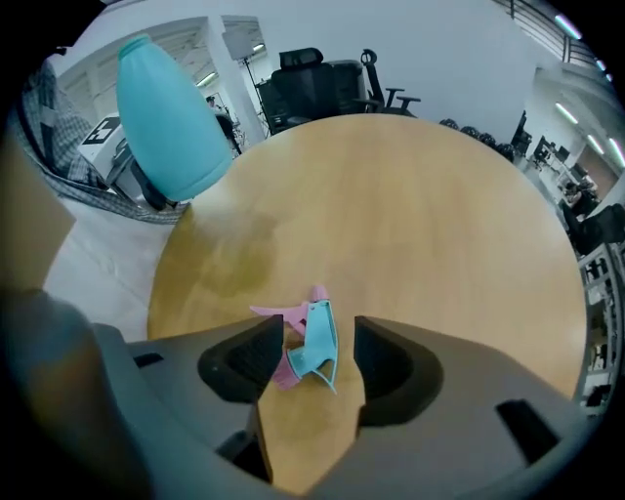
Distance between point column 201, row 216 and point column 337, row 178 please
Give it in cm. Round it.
27 cm

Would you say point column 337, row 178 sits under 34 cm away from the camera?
Yes

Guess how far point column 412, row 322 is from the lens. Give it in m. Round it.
0.12 m

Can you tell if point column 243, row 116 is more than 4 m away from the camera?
No

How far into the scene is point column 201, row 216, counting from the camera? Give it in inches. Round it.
10 in

